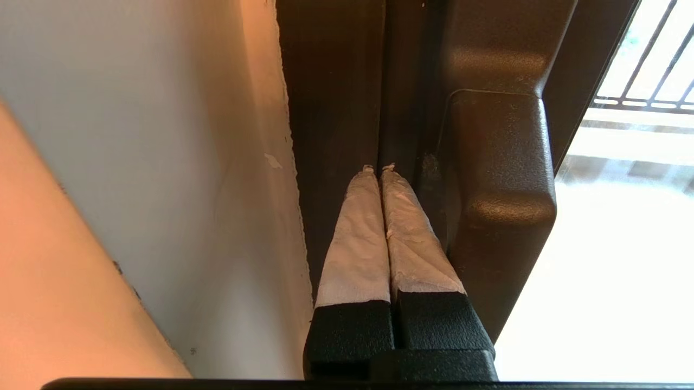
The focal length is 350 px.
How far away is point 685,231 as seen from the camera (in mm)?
1468

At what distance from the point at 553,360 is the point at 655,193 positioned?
110.9 cm

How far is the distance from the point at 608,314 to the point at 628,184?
81.4cm

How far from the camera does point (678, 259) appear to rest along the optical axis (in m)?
1.366

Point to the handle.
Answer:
(499, 179)

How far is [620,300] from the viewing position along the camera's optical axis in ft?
4.101

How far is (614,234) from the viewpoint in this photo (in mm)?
1474

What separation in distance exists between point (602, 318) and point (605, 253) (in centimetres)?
32.6

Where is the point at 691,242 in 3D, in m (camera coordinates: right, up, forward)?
(1.402, -0.177, 1.419)

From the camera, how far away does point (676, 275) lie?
1314 millimetres

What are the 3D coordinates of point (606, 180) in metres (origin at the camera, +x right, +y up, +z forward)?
(1.272, 0.097, 1.711)

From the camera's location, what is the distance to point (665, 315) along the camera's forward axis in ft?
3.939

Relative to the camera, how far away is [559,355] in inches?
44.05

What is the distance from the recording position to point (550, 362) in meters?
1.103
